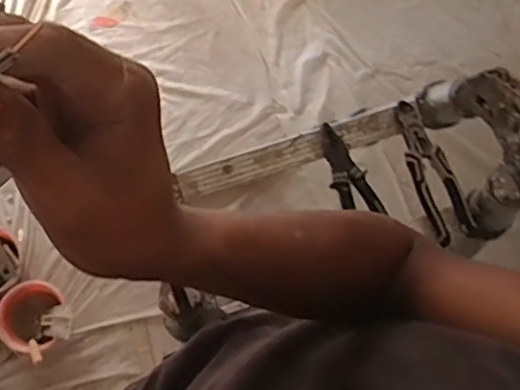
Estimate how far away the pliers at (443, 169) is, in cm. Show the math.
Edges: (395, 107), (451, 244)
True span across the view ≈ 18.4 cm
Span in the image = √((451 − 395)² + (244 − 107)²) = 148 px
Focal length ≈ 620 px
Depth = focal length × true span / span in the image = 620 × 18.4 / 148 = 77.1 cm
